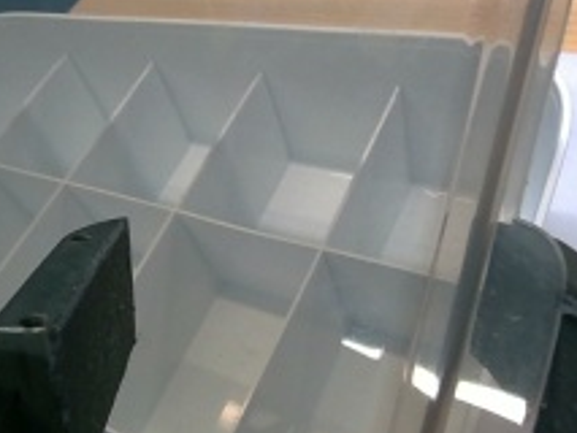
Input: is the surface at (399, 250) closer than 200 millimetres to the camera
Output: No
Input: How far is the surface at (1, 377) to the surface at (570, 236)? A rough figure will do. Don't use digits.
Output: Two hundred eighteen millimetres
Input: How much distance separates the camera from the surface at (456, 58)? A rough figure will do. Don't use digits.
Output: Two hundred eight millimetres
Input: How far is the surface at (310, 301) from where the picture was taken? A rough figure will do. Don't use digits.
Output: One hundred ninety-one millimetres
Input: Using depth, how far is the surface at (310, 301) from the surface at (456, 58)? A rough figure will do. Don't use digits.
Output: Ninety-nine millimetres
